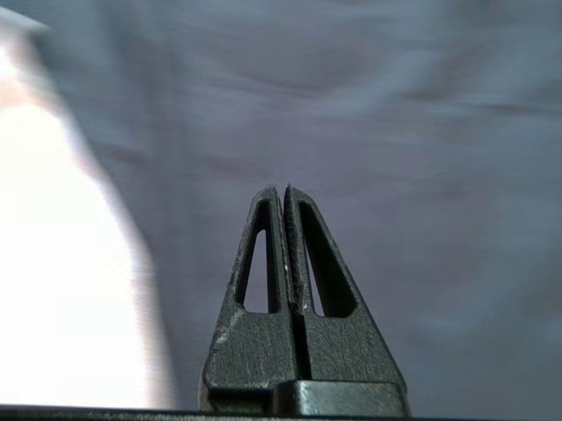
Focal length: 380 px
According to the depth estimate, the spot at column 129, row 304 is 7.5 inches from the camera.
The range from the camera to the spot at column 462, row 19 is 11.7 inches.
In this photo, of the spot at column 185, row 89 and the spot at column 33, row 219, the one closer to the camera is the spot at column 33, row 219.
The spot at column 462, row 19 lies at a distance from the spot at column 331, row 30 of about 4.2 inches.
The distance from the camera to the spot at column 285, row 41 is 10.2 inches.
